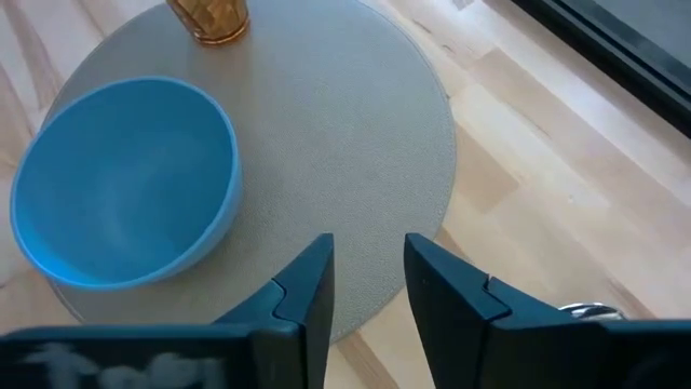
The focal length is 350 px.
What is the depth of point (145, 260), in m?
0.266
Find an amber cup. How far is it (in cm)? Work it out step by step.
Pixel: (214, 19)
Edges: (183, 22), (248, 22)
Size in pixels = 248 - 183 = 65 px
Physical size ~ 6.1 cm
Depth = focal length * physical size / size in pixels = 350 * 6.1 / 65 = 32.8 cm
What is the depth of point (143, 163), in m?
0.287
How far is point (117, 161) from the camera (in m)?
0.276
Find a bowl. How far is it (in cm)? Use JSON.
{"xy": [127, 183], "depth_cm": 28.3}
